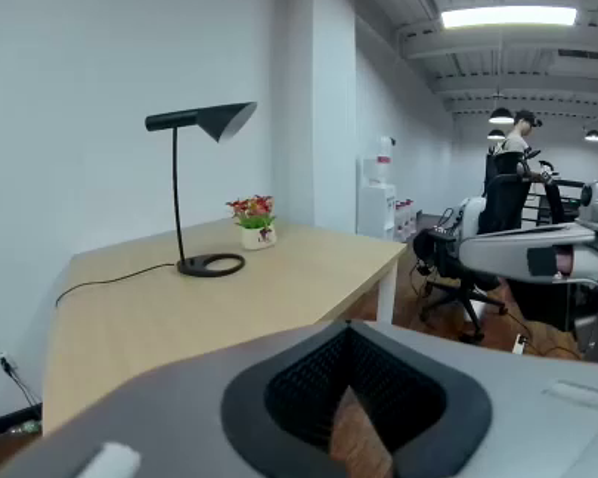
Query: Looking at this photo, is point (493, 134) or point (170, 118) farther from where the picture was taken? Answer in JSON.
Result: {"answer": "point (493, 134)"}
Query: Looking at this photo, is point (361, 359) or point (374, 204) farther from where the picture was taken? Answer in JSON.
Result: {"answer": "point (374, 204)"}
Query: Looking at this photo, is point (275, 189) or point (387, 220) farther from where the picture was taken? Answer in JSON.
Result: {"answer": "point (387, 220)"}
